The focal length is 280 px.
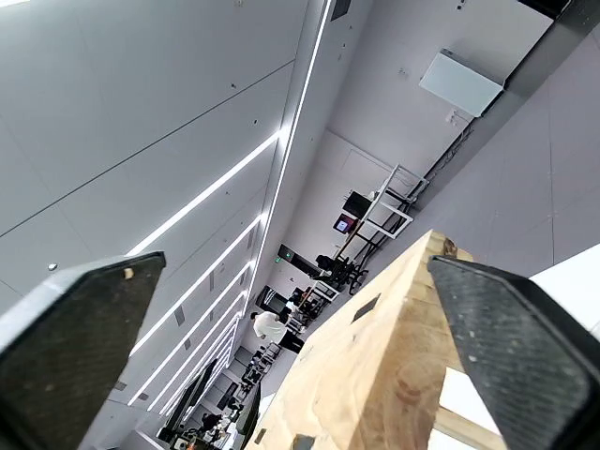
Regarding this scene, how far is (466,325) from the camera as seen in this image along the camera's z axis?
3.17 inches

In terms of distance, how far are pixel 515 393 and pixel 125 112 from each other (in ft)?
7.537

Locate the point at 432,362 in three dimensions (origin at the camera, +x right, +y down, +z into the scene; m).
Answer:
(0.088, 0.078, 0.186)

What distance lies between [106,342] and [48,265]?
8.284 ft

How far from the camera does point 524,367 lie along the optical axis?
63mm

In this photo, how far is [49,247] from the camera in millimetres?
1895

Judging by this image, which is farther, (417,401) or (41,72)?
(41,72)

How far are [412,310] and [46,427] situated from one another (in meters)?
0.206

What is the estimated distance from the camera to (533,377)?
0.199 ft

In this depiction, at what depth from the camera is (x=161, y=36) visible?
5.816 ft

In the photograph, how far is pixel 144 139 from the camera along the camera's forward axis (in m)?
2.078

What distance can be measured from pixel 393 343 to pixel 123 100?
2193 mm

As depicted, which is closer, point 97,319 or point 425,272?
point 97,319

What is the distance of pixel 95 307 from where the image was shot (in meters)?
0.070

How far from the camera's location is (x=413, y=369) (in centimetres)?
18.2

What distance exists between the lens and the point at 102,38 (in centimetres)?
151.2

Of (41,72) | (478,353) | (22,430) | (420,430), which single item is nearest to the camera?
(22,430)

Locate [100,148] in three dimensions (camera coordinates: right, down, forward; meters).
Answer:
(-1.268, -0.601, 1.826)

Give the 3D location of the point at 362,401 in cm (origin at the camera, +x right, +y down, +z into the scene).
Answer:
(4.0, 9.9, 17.7)

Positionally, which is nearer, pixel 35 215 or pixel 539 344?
pixel 539 344

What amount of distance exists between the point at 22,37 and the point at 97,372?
1920 mm

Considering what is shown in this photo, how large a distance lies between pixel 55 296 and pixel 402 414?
18.0 cm

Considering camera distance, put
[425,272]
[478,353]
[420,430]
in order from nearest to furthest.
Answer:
[478,353]
[420,430]
[425,272]
